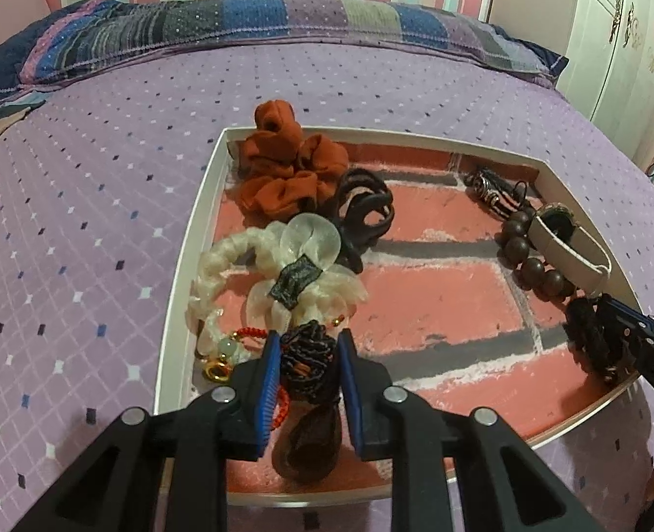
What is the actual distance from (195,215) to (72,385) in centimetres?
12.0

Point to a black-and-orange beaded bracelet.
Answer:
[306,363]

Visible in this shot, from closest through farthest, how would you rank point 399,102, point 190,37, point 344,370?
1. point 344,370
2. point 399,102
3. point 190,37

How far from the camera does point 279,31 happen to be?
0.575 meters

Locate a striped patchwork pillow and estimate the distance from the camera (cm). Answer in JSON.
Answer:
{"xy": [257, 20], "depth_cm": 55.0}

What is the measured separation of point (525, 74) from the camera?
77.5cm

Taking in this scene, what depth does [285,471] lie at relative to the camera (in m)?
0.106

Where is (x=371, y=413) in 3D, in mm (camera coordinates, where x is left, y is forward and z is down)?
(-12, 72, 39)

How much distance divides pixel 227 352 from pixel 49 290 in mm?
149

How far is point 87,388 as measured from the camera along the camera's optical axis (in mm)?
111

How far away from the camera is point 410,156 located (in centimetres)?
24.5

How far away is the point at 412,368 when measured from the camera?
14.3 cm

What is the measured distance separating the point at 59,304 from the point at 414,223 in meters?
0.252

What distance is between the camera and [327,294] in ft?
0.438

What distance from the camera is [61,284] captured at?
14.6cm

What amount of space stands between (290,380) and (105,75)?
2.612ft

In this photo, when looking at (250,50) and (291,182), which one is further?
(250,50)

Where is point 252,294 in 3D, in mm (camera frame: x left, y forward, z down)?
(37, 149, 15)

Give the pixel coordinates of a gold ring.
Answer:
(221, 370)

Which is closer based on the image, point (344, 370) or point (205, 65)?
point (344, 370)
